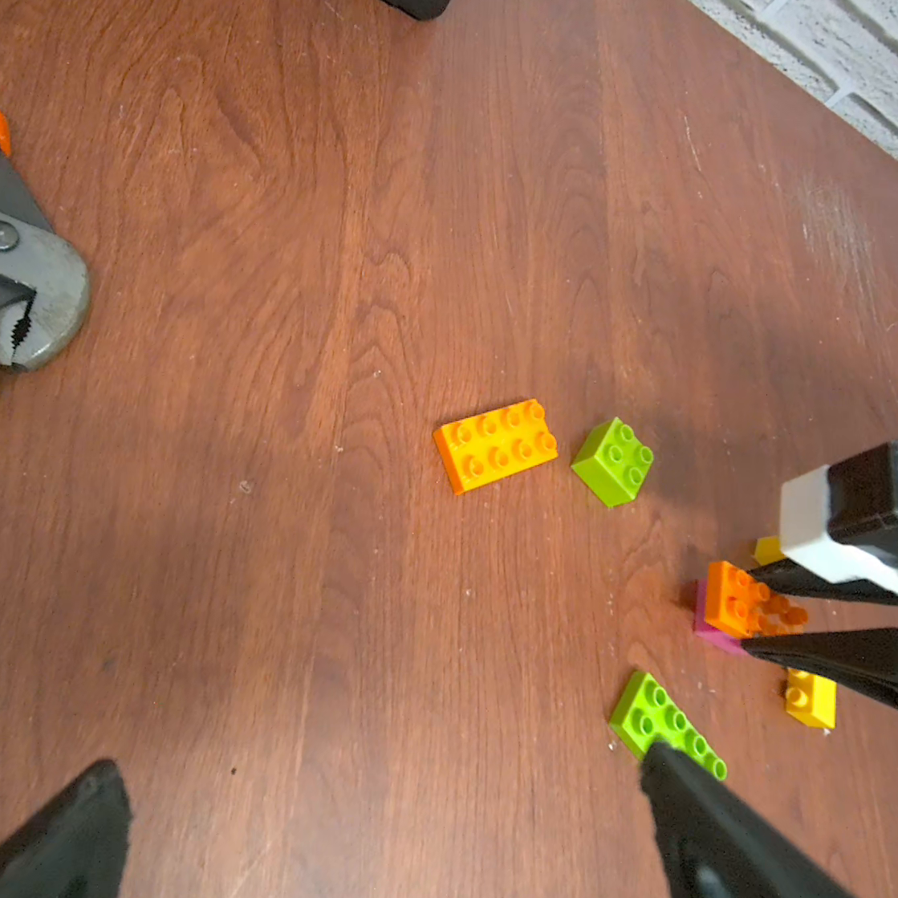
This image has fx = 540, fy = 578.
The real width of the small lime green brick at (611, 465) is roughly 0.038 m.
